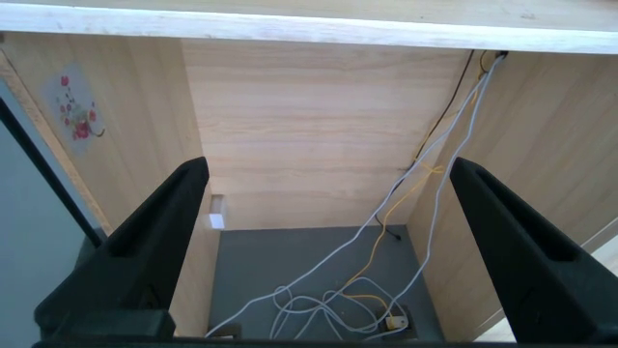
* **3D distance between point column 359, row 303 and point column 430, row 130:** 60.1 cm
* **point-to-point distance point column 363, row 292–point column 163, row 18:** 104.8 cm
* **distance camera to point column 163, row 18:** 21.6 cm
